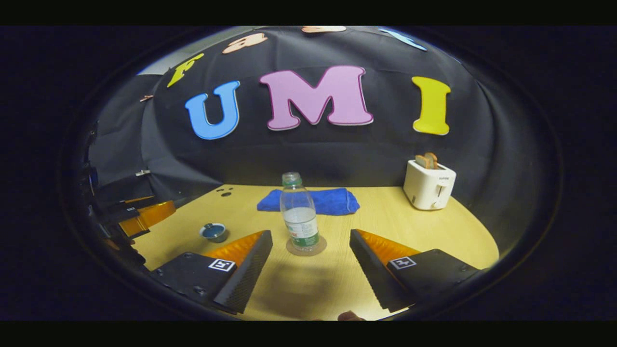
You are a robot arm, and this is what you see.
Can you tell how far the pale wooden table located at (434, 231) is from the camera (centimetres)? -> 28.4 cm
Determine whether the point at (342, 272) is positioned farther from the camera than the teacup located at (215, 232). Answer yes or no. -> no
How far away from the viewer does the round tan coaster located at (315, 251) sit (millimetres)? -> 308 mm
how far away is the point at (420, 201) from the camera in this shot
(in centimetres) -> 37.8 cm
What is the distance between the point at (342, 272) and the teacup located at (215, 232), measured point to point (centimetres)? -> 33.0 cm
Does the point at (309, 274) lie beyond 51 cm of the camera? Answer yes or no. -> no
